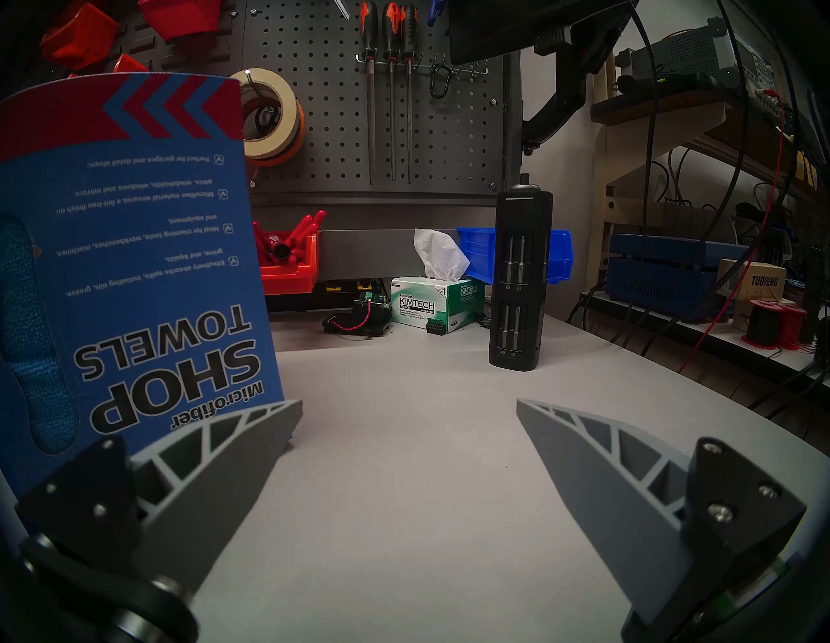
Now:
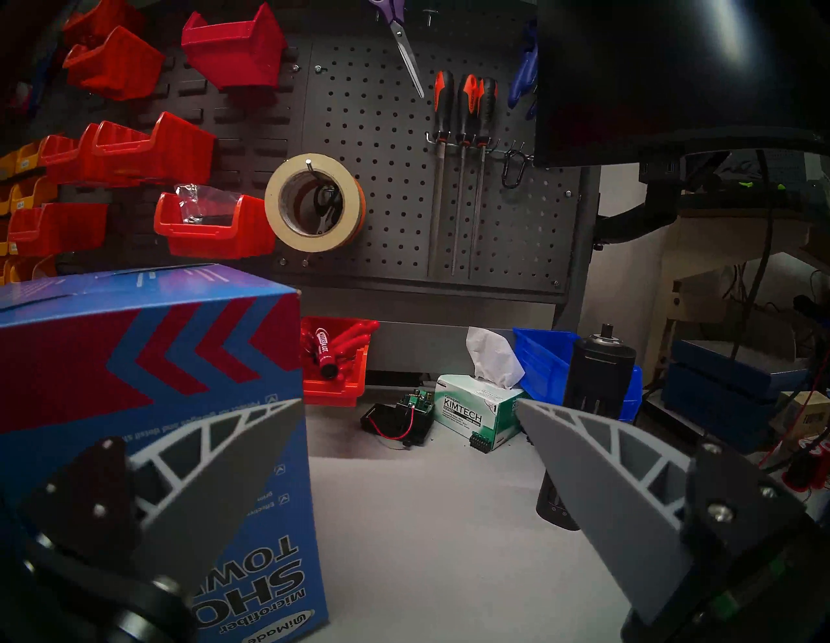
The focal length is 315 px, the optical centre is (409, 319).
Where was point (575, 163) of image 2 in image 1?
[484, 57]
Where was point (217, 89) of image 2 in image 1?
[165, 41]
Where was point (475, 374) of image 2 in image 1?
[426, 274]
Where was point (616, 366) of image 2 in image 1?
[534, 201]
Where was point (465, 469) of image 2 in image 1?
[422, 347]
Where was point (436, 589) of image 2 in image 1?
[398, 414]
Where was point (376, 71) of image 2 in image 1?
[306, 8]
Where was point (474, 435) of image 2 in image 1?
[429, 321]
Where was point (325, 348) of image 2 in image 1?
[276, 240]
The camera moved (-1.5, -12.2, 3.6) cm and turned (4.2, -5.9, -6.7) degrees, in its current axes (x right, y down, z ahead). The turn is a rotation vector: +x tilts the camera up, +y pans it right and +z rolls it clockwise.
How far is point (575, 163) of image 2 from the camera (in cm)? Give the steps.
Match in image 1: (484, 57)
Lens distortion: too large to triangulate
Depth ≈ 32.6 cm
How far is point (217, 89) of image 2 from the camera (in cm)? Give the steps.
Match in image 1: (165, 41)
Lens distortion: too large to triangulate
Depth ≈ 42.6 cm
